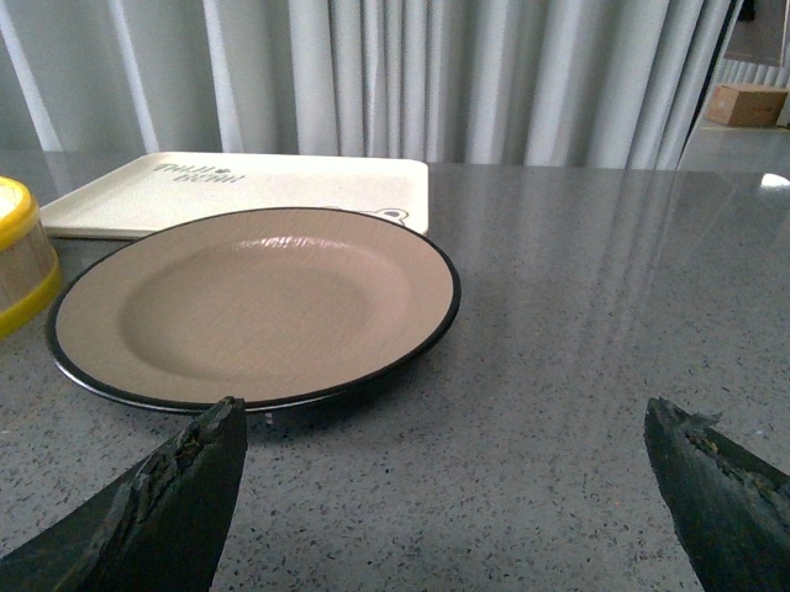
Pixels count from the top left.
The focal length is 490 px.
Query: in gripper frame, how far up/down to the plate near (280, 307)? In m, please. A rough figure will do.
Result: down 0.09
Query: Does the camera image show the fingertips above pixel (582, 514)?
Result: yes
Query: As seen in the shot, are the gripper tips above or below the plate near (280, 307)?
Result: below
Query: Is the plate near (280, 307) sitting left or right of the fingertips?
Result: left
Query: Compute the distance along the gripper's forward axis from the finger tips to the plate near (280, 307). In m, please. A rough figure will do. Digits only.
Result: 0.20
